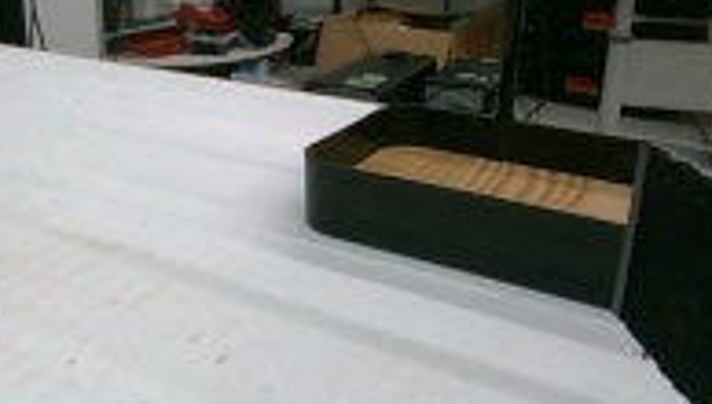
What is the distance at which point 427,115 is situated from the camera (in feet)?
1.281

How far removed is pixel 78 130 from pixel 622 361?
0.310 m

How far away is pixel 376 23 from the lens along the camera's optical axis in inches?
107.96

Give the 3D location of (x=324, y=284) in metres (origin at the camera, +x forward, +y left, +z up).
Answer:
(0.284, 0.012, -0.029)

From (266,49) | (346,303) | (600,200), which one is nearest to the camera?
(346,303)

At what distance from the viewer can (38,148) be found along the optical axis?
402mm

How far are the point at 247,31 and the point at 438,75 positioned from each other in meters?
1.389

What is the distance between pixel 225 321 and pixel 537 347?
9.6 cm

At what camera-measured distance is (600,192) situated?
35.1 cm

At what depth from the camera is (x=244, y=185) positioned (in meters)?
0.367

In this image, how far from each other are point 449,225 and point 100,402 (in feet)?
0.455

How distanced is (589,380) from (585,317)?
36 mm

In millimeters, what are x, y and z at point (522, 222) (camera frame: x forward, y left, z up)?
(283, -54, -6)

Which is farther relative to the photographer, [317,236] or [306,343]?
[317,236]

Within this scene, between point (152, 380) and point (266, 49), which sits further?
point (266, 49)

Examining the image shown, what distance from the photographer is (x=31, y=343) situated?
23.7 centimetres

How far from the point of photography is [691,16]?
2.434 m

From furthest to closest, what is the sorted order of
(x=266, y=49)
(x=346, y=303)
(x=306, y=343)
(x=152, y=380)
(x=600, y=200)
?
(x=266, y=49) > (x=600, y=200) > (x=346, y=303) > (x=306, y=343) > (x=152, y=380)

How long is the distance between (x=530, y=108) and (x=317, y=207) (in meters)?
2.570

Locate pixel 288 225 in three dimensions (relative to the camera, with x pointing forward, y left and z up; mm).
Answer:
(329, 29, -10)

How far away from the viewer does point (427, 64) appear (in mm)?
1890

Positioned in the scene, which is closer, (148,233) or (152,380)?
(152,380)

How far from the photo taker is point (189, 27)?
2.898 m
